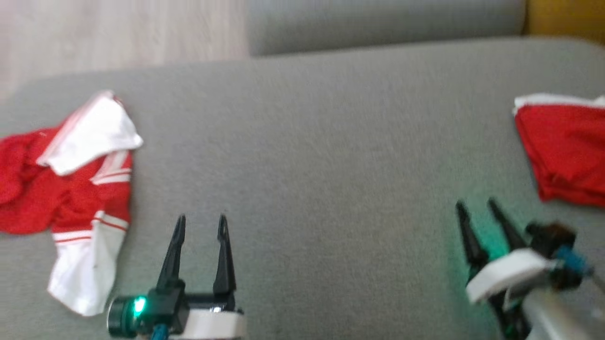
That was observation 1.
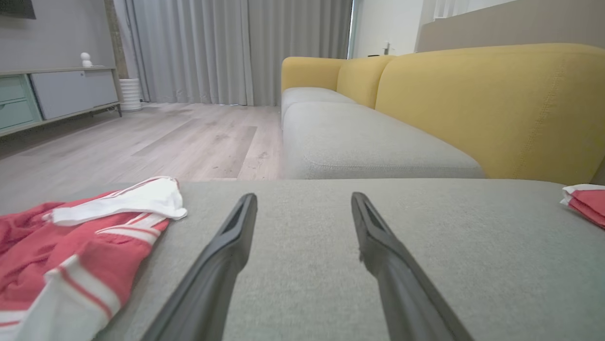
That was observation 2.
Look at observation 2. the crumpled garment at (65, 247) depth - 19.3 cm
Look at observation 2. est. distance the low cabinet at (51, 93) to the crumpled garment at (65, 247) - 227.0 cm
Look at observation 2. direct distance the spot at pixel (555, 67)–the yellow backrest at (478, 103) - 21.8 cm
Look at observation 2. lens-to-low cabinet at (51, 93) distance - 165.1 cm
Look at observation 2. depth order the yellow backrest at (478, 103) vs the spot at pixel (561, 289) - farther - the yellow backrest at (478, 103)
